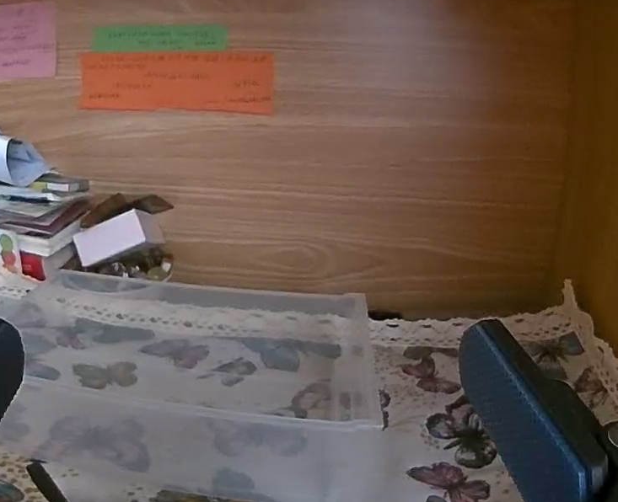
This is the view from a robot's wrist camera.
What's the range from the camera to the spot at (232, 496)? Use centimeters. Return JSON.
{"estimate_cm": 28.7}
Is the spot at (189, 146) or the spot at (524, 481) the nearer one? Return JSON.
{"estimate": "spot at (524, 481)"}
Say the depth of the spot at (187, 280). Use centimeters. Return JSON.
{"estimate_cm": 55.7}
